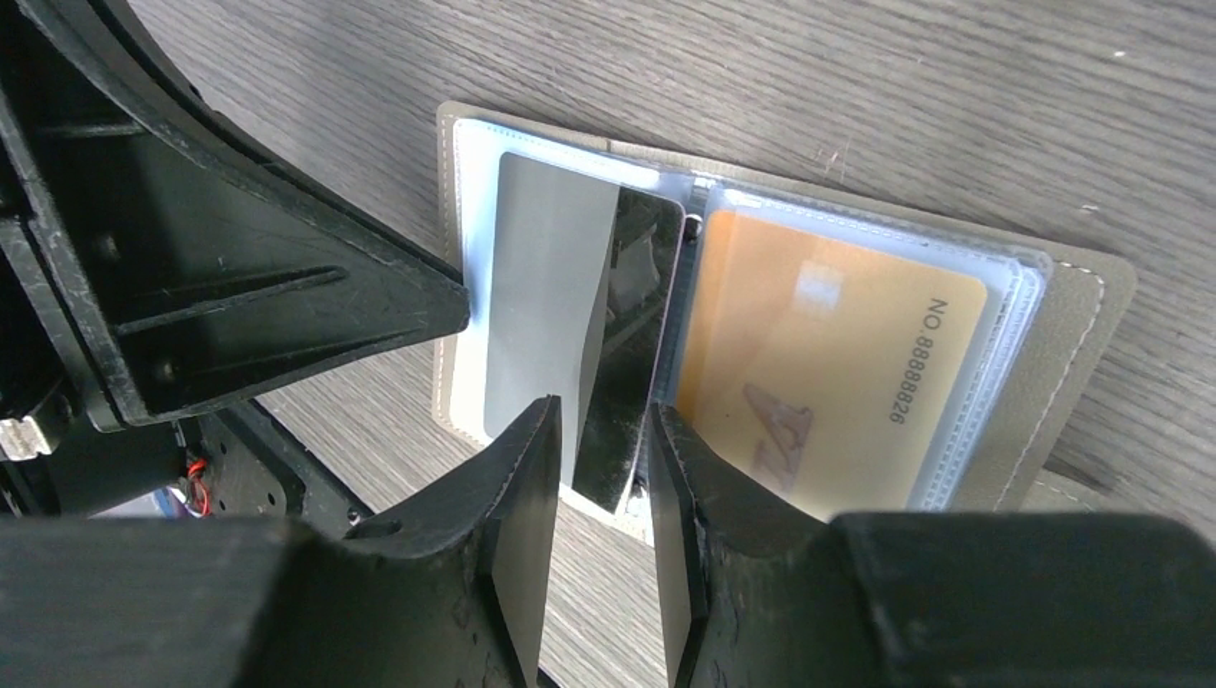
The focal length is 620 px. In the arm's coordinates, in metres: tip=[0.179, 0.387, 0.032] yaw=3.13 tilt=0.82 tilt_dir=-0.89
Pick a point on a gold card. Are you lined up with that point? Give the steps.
Gold card: pixel (833, 323)
Where the gripper would land if it went straight down: (616, 406)
Gap right in the picture ~ 0.051 m
Gap up in the picture ~ 0.029 m
Picture right, in the arm's axes = (cos(yaw), sin(yaw)) = (cos(3.13), sin(3.13)) = (-1.000, 0.012)
Picture up, in the arm's axes = (-sin(yaw), cos(yaw)) = (-0.012, -1.000)
Move = gap right * picture right + gap up * picture up = 0.051 * (-1.000, 0.012) + 0.029 * (-0.012, -1.000) = (-0.051, -0.028) m
New position = tip + move = (0.179, 0.387) + (-0.051, -0.028) = (0.128, 0.359) m
Length of the move = sqrt((-0.051)**2 + (-0.028)**2) = 0.058 m
Lined up (within 0.02 m)? 0.058 >= 0.02, so no
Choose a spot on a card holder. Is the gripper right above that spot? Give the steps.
Card holder: pixel (859, 257)
Where the gripper would land if it went straight down: (616, 406)
Gap right in the picture ~ 0.054 m
Gap up in the picture ~ 0.042 m
Picture right, in the arm's axes = (cos(yaw), sin(yaw)) = (cos(3.13), sin(3.13)) = (-1.000, 0.012)
Picture up, in the arm's axes = (-sin(yaw), cos(yaw)) = (-0.012, -1.000)
Move = gap right * picture right + gap up * picture up = 0.054 * (-1.000, 0.012) + 0.042 * (-0.012, -1.000) = (-0.055, -0.041) m
New position = tip + move = (0.179, 0.387) + (-0.055, -0.041) = (0.124, 0.346) m
Length of the move = sqrt((-0.055)**2 + (-0.041)**2) = 0.069 m
Lined up (within 0.02 m)? 0.069 >= 0.02, so no
